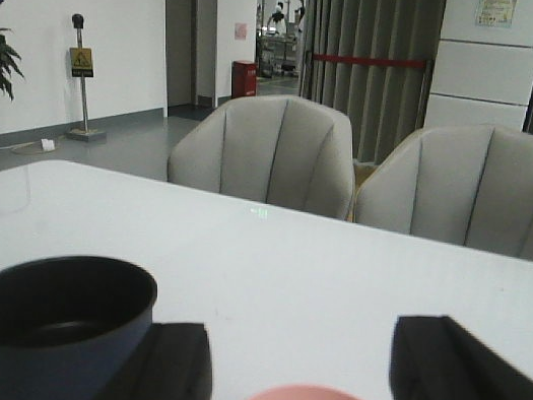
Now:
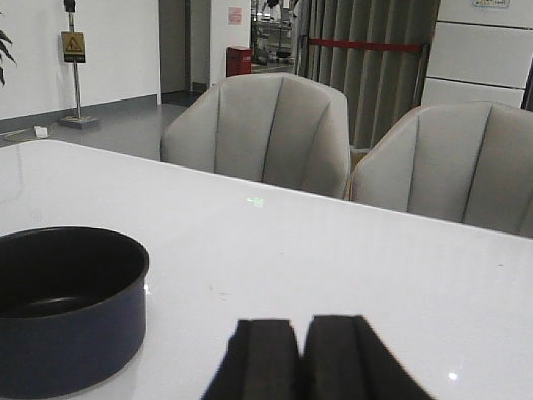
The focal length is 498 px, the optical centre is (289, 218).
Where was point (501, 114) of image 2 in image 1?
[502, 137]
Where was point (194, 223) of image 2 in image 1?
[200, 247]
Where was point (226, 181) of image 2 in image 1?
[232, 202]
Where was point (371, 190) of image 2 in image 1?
[374, 211]
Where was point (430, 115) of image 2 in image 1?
[433, 137]
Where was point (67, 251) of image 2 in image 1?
[77, 278]
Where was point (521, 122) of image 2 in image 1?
[522, 146]
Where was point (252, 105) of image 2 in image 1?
[257, 125]
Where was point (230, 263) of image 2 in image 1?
[235, 288]
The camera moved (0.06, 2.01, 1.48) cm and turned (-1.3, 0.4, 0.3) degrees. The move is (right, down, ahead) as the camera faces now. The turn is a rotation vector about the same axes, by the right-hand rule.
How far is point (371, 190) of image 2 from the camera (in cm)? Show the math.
Same point in image 1: (374, 211)
Lens distortion: small
With the camera's turn undone = (374, 211) rotated by (1.3, -0.4, -0.3) degrees = (370, 199)
Shift in y = 199 − 190 = 9 px, too small to triangulate
Estimated depth ≈ 112.1 cm
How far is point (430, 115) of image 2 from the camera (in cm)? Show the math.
Same point in image 1: (433, 137)
Lens distortion: small
With the camera's turn undone = (433, 137) rotated by (1.3, -0.4, -0.3) degrees = (429, 125)
Shift in y = 125 − 115 = 10 px
Pixels from centre = 125 − 218 = -93 px
Depth = (focal length × move down − pixels from centre × move ahead) ÷ shift = (498 × 2.01 − (-93) × 1.48) ÷ 10 = (1000.98 − (-137.64)) ÷ 10 = 1138.62 ÷ 10 = 113.9 cm
